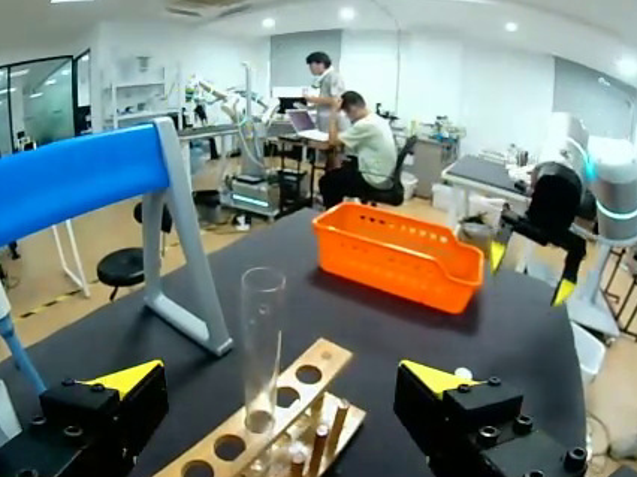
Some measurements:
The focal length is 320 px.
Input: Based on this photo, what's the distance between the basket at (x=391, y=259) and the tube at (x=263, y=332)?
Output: ~0.361 meters
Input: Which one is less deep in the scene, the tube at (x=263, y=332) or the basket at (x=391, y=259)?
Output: the tube
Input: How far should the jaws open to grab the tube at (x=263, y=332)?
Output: ~0.020 meters
